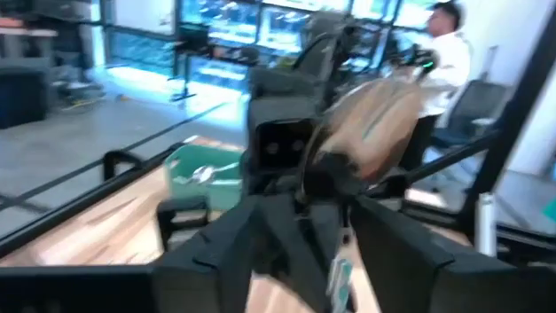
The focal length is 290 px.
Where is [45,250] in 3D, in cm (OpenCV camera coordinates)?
(-33.2, 13.4, 40.7)

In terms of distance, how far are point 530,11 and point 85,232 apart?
442.3 centimetres

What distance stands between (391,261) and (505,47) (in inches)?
169.36

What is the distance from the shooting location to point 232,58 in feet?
13.175

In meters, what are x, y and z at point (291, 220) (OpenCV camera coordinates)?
(0.008, 0.039, 0.174)

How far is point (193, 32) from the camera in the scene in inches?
157.27

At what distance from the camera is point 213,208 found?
56.4 cm

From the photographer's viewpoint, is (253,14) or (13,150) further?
(253,14)

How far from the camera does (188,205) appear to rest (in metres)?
0.184

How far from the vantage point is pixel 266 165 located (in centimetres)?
20.9

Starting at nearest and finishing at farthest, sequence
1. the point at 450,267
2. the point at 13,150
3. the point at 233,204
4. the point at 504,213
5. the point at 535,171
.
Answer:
the point at 450,267 < the point at 233,204 < the point at 13,150 < the point at 504,213 < the point at 535,171

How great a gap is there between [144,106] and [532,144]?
16.304 feet

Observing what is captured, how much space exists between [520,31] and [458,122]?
139.7 cm

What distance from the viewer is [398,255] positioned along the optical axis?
73 mm

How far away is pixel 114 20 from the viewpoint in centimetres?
418.7

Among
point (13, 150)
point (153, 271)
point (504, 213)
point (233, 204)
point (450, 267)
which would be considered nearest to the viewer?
point (153, 271)

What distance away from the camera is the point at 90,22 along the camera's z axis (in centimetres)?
372.4

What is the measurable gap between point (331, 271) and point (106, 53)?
5161 mm

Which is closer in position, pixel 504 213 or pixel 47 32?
pixel 504 213

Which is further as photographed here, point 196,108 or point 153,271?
point 196,108

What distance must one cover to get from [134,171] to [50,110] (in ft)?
10.942

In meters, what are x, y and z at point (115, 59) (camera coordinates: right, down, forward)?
(-2.440, -1.453, 4.311)

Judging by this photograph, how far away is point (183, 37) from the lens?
13.248 ft
